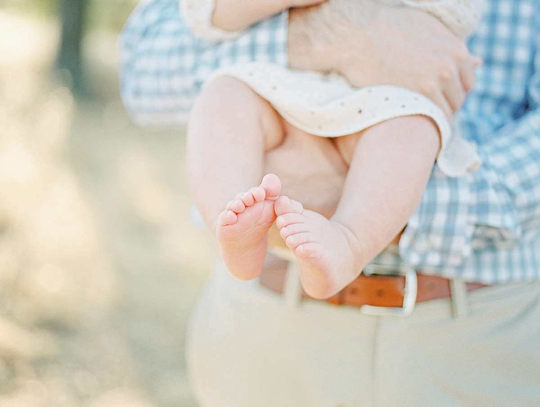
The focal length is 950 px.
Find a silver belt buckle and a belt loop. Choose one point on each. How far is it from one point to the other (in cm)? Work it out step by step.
Silver belt buckle: pixel (407, 290), depth ≈ 99.9 cm
Belt loop: pixel (292, 285), depth ≈ 103.8 cm
Gap in the image plane ≈ 11.9 cm
Depth gap = 103.8 - 99.9 = 3.9 cm
Straight-line distance = √(gap in the image plane² + depth gap²) = √(11.9² + 3.9²) = 12.5 cm
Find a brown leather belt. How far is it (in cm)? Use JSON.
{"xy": [378, 290], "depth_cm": 100.3}
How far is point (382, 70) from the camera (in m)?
0.954
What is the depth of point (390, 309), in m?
1.002
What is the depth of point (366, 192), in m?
0.868
